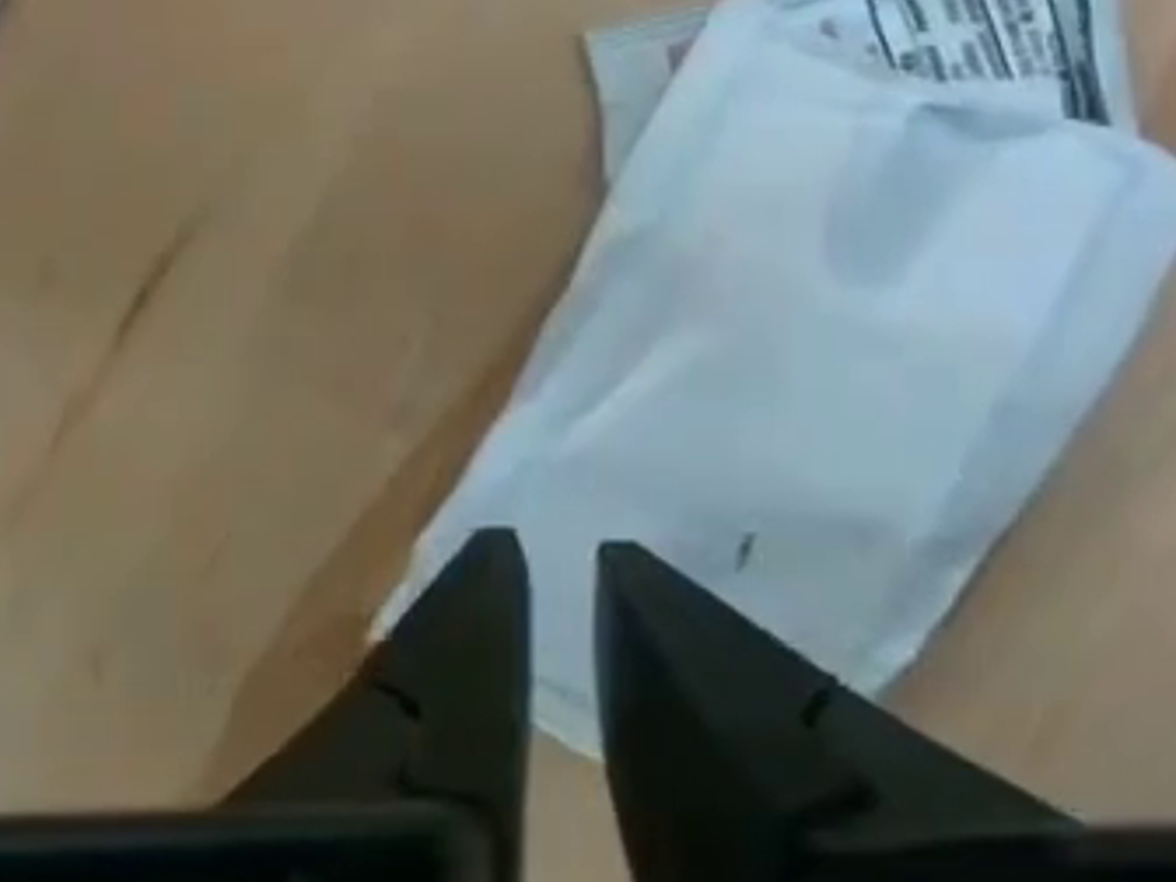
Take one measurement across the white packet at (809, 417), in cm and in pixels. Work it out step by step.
Real size ≈ 5.8 cm
Opposite edges: (571, 286), (1003, 524)
Apparent size = √((1003 - 571)² + (524 - 286)²) = 493 px
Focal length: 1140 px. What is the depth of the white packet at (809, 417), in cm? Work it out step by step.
Depth = focal length × real size / apparent size = 1140 × 5.8 / 493 = 13.4 cm
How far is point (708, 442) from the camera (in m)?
0.131
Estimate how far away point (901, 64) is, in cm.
12.9
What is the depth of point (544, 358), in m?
0.134
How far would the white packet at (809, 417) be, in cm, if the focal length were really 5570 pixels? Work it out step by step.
Depth = focal length × real size / apparent size = 5570 × 5.8 / 493 = 65.5 cm
